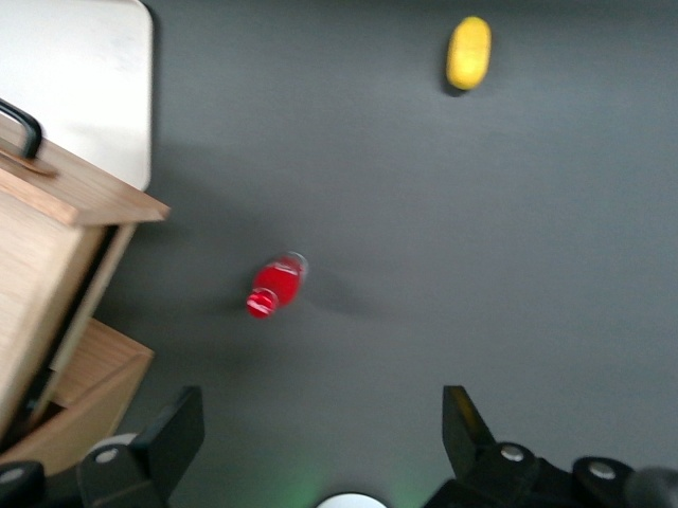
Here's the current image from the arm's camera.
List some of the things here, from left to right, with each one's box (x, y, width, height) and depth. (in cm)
1. white board: [0, 0, 153, 189]; 56.4 cm
2. red bottle: [247, 252, 61, 67]; 48.3 cm

